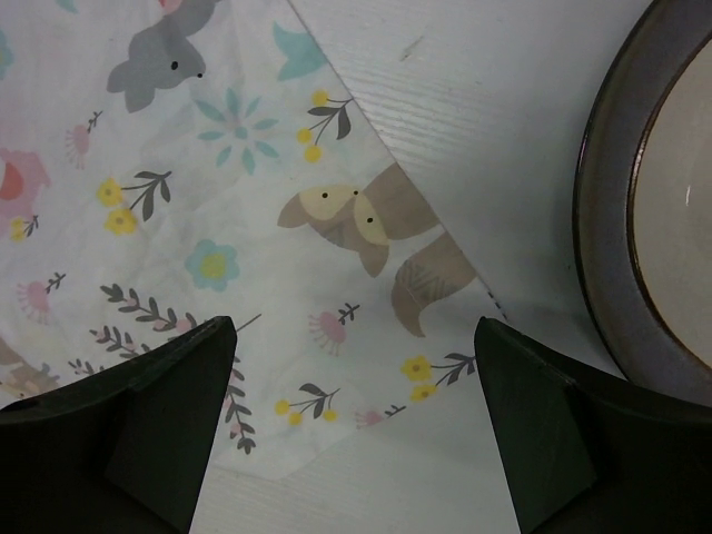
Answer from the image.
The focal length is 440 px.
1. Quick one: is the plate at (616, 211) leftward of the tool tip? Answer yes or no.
No
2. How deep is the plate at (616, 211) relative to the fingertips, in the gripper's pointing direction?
0.043 meters
